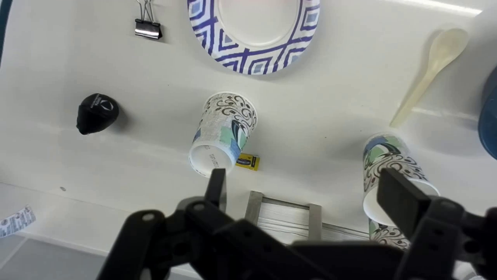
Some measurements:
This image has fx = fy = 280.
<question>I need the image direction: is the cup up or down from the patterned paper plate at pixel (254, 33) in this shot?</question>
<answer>down</answer>
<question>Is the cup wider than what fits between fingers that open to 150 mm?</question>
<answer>no</answer>
